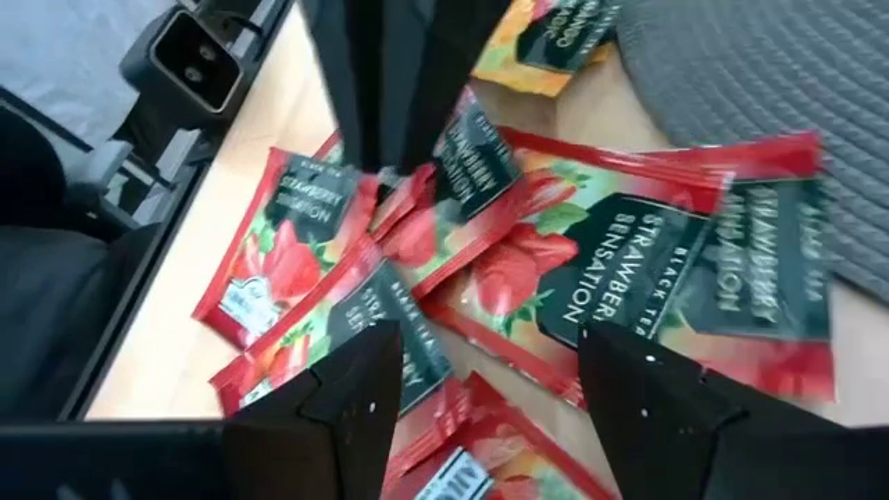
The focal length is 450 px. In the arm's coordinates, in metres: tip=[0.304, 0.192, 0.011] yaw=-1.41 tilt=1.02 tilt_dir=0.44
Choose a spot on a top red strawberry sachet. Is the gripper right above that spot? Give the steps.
Top red strawberry sachet: at (593, 257)
Going straight down, the gripper lands at: (505, 345)
Error right in the image: about 0.026 m
Error up in the image: about 0.017 m
Image right, in the arm's axes = (cos(yaw), sin(yaw)) = (cos(-1.41), sin(-1.41)) = (0.160, -0.987)
Image up, in the arm's axes = (-sin(yaw), cos(yaw)) = (0.987, 0.160)
Move = error right * image right + error up * image up = 0.026 * (0.160, -0.987) + 0.017 * (0.987, 0.160) = (0.021, -0.023) m
Target = tip + move = (0.304, 0.192) + (0.021, -0.023) = (0.325, 0.169) m
Distance to move = sqrt(0.021^2 + (-0.023)^2) = 0.031 m
Lined up (within 0.02 m)? 0.031 >= 0.02, so no
